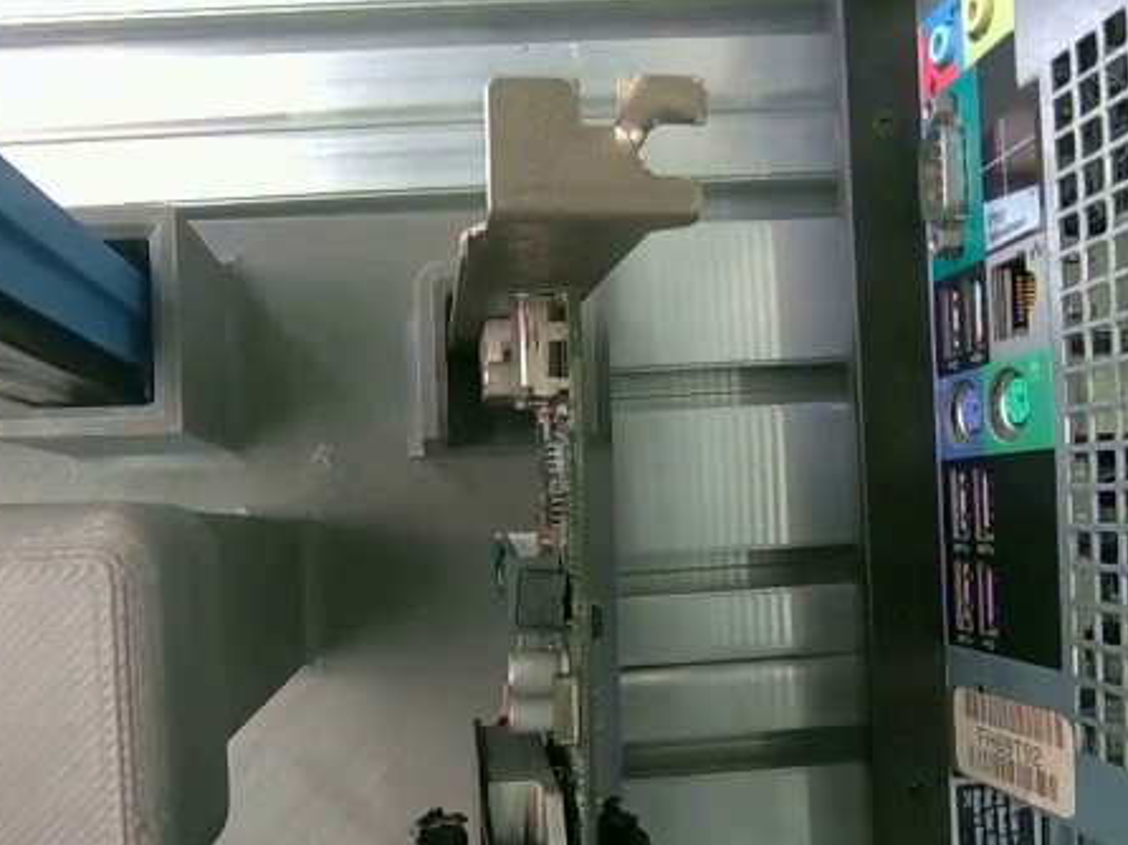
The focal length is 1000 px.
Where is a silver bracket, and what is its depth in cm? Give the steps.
Pixel: (575, 201)
Edges: (490, 208), (700, 214)
Apparent size = √((700 - 490)² + (214 - 208)²) = 210 px
Physical size ≈ 1.8 cm
Distance = focal length × physical size / apparent size = 1000 × 1.8 / 210 = 8.6 cm
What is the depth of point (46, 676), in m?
0.065
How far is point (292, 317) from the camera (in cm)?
20.7
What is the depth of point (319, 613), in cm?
20.8
